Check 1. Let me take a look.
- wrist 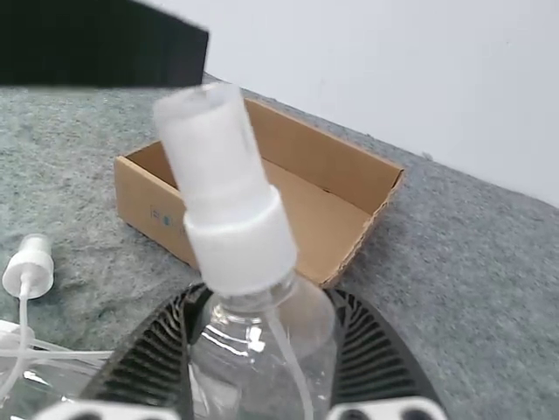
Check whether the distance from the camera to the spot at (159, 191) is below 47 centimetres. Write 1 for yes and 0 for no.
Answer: 1
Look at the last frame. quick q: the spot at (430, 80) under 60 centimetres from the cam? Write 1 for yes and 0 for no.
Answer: 1
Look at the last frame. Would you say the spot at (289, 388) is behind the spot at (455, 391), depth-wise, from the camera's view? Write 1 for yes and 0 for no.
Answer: 0
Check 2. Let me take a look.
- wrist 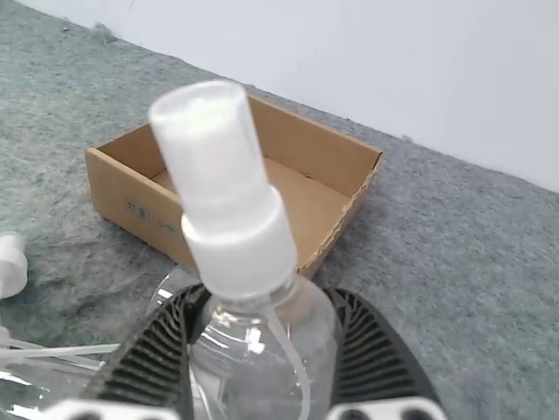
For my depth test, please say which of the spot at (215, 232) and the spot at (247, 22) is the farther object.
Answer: The spot at (247, 22).
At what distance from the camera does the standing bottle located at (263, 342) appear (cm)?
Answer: 10.1 centimetres.
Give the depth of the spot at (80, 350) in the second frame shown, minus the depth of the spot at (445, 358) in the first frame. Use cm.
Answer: -4.0 centimetres.
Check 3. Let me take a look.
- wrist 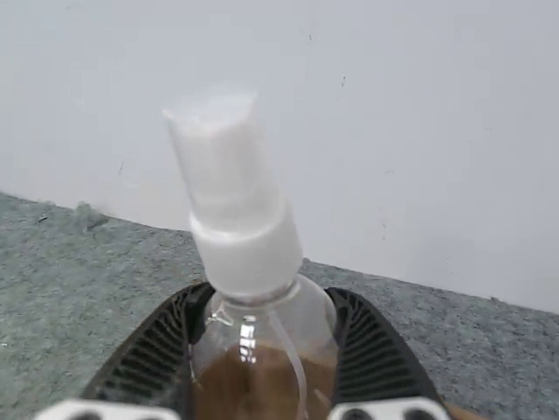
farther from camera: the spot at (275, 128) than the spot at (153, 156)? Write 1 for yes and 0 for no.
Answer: 0
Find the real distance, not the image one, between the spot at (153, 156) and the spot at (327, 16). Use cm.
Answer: 18.0 centimetres.
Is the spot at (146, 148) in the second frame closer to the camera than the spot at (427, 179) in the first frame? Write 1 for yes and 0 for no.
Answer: 1
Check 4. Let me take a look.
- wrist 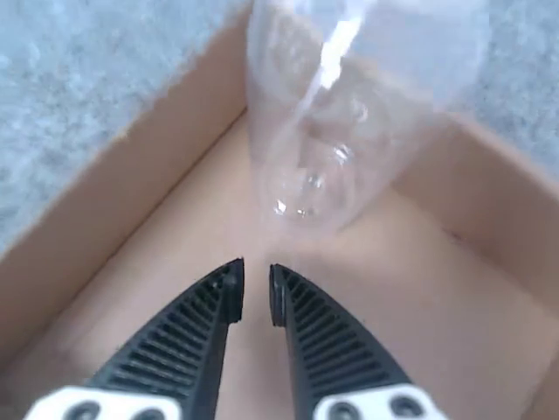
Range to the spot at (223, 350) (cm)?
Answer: 10.8 centimetres.
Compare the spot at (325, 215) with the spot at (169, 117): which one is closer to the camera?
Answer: The spot at (169, 117).
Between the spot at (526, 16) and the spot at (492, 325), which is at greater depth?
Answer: The spot at (526, 16).
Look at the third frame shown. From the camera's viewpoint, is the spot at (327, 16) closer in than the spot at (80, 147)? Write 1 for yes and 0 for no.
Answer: 1
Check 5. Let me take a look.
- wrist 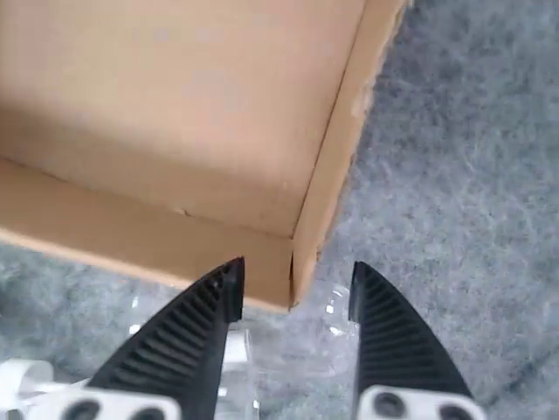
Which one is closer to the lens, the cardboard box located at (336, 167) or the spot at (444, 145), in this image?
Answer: The cardboard box located at (336, 167).
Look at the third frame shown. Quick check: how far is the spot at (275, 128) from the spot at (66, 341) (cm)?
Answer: 18.6 centimetres.
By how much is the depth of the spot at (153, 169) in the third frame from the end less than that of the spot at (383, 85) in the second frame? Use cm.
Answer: 10.0 centimetres.
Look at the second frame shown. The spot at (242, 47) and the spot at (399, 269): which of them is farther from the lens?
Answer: The spot at (242, 47).
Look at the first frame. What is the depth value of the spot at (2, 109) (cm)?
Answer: 36.6 centimetres.
